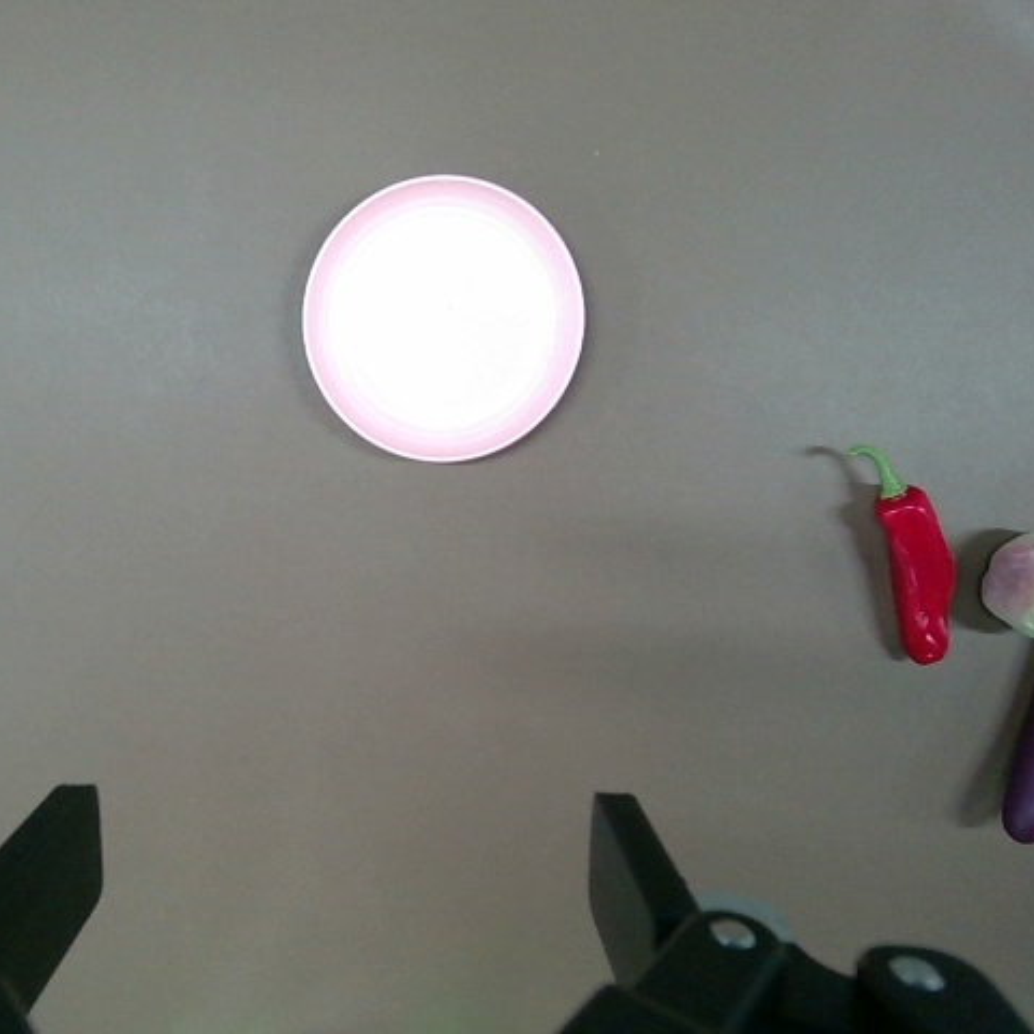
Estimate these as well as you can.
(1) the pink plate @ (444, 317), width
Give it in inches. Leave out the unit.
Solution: 7.9
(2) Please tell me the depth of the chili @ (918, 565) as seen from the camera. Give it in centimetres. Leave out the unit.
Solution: 59.0
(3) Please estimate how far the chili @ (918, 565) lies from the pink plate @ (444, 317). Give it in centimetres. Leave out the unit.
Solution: 38.2
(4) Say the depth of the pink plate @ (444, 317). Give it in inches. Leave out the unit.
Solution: 23.7
